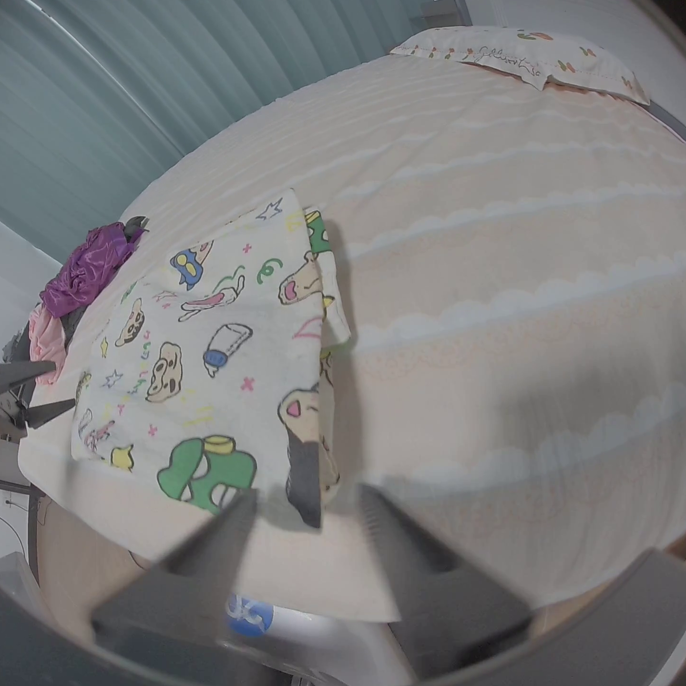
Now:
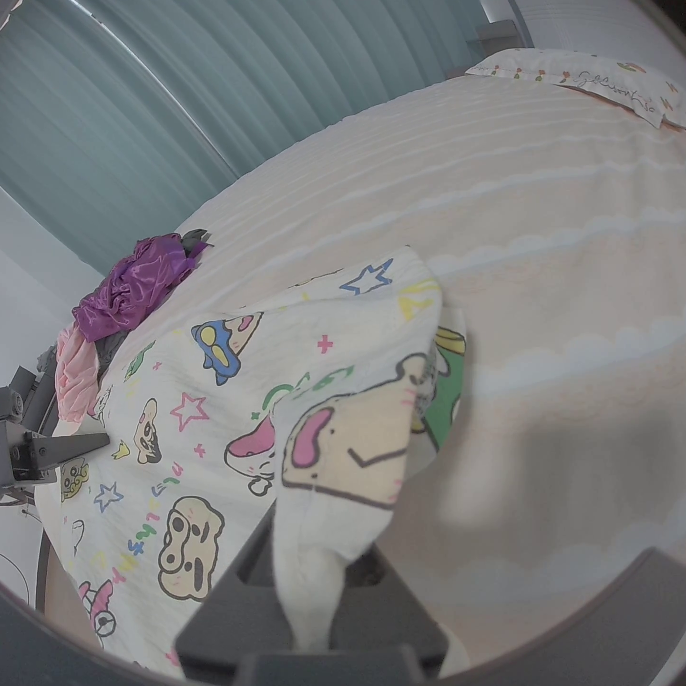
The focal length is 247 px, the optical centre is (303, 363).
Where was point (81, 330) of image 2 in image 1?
[48, 309]
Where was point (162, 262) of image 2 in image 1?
[108, 248]
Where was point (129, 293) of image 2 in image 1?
[85, 275]
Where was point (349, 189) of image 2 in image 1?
[230, 187]
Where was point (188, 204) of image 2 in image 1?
[139, 180]
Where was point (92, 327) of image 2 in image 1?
[57, 306]
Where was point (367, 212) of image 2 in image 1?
[227, 208]
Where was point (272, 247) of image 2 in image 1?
[177, 235]
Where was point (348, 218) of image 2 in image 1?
[217, 213]
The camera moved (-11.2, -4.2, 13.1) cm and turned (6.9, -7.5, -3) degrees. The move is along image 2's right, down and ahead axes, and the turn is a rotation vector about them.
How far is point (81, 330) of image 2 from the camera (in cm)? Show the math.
In image 1: (48, 309)
Lens distortion: too large to triangulate
Depth by eye ≈ 40.9 cm
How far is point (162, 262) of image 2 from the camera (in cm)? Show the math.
In image 1: (108, 248)
Lens distortion: too large to triangulate
Depth by eye ≈ 39.6 cm
